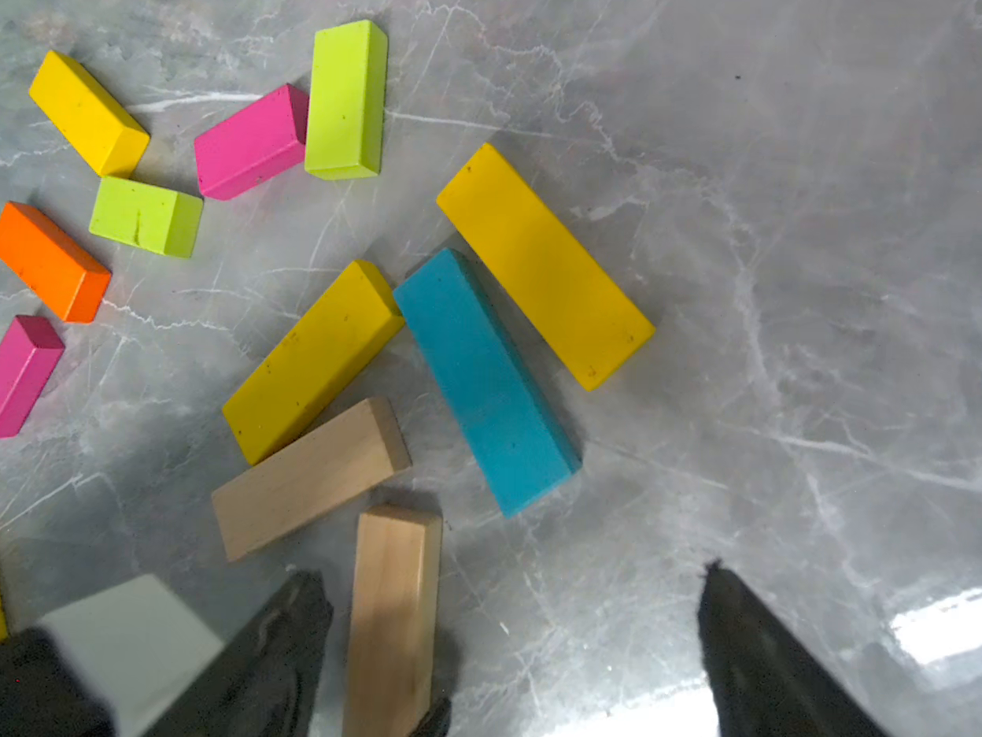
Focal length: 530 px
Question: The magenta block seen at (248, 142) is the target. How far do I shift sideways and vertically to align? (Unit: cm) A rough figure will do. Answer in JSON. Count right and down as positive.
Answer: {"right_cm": -11, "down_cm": -4}

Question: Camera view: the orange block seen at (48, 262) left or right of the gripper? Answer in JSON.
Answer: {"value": "left"}

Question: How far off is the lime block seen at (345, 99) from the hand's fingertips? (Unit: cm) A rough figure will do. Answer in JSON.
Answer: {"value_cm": 20}

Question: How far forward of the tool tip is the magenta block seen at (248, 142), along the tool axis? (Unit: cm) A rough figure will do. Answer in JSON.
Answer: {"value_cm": 19}

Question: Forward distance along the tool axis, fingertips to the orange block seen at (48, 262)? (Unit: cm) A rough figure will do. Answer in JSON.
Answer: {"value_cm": 21}

